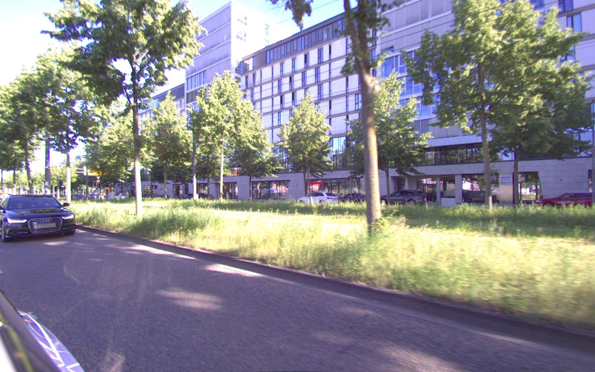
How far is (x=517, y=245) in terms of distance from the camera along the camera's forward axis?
249 inches

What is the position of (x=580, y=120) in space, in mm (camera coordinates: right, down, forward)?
(18299, -3995, 19668)

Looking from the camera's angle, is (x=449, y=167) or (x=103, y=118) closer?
(x=103, y=118)

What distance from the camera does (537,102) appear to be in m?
19.9

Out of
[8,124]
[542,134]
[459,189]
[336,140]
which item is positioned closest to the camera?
[542,134]

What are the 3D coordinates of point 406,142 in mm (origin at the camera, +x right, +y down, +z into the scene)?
(9903, -3640, 26964)

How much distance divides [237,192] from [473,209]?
64.4 metres

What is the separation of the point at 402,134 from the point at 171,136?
74.9 ft

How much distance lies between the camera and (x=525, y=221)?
11213mm

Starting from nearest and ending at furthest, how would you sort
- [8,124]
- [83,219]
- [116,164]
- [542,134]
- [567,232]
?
[567,232], [83,219], [542,134], [8,124], [116,164]

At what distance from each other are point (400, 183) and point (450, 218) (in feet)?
111

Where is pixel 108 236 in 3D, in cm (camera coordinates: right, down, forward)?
(-606, 163, 1015)

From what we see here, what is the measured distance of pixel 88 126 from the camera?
17607mm

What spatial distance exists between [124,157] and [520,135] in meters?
40.9

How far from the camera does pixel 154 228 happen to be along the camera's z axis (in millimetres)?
9179

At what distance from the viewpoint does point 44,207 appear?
11.5m

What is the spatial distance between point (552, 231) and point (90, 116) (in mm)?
22974

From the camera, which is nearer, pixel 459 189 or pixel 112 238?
pixel 112 238

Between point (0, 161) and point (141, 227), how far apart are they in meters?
34.4

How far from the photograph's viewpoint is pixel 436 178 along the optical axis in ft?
134

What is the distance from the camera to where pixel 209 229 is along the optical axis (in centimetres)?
792

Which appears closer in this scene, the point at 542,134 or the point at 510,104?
the point at 510,104

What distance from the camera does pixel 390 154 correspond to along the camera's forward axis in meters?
27.8
